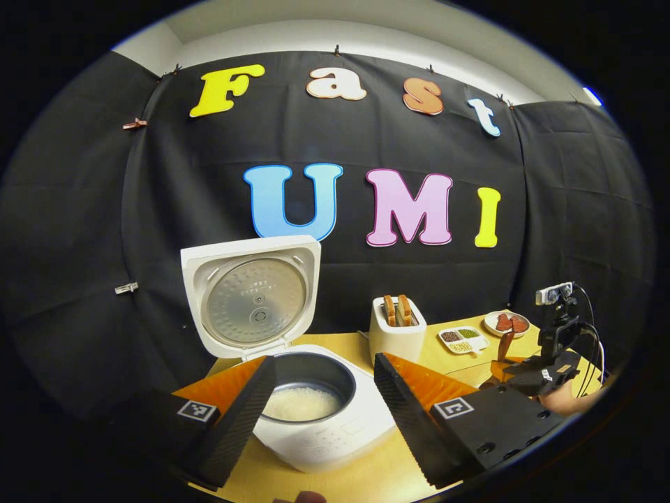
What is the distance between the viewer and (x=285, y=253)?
36.5cm

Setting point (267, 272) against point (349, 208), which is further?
point (349, 208)

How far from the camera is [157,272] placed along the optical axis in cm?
64.2

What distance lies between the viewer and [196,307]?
0.275 m

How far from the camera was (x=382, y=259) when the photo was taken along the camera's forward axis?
774 mm

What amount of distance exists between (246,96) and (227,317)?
2.844 ft

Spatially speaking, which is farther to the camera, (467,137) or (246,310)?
(467,137)

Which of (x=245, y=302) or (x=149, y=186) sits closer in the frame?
(x=245, y=302)

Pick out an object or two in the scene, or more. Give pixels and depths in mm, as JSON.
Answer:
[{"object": "cooker", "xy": [319, 425], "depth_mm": 223}, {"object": "raised lid", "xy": [252, 297], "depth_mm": 348}]

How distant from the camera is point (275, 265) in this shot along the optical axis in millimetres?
361

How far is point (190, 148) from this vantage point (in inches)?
24.04

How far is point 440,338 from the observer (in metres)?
0.658

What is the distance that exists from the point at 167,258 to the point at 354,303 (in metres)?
0.719

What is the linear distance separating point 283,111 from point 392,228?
62.9cm

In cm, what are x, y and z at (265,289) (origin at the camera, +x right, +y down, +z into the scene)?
(-11.8, 7.4, 36.1)

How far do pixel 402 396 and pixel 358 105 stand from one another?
3.060ft

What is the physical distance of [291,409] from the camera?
33.2 cm

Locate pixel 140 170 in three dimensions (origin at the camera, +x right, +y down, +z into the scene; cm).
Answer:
(-74.4, -36.5, 56.4)
